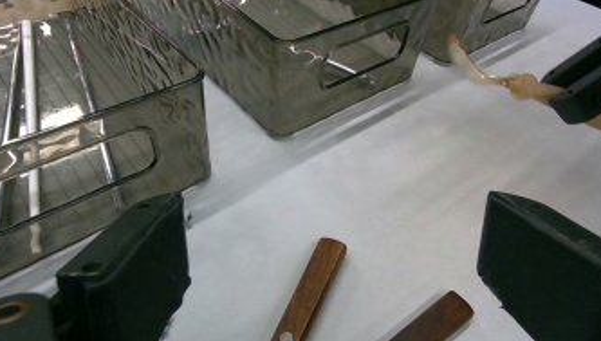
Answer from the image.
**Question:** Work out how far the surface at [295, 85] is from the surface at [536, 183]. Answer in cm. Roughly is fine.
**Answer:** 18 cm.

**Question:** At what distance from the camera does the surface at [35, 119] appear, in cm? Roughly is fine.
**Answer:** 27 cm.

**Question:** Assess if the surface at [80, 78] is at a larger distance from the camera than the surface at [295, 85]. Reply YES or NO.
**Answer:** YES.

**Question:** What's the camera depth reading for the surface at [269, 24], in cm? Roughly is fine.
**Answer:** 39 cm.

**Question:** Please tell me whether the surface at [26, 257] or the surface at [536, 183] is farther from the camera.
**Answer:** The surface at [536, 183].

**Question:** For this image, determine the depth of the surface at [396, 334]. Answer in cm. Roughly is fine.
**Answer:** 18 cm.

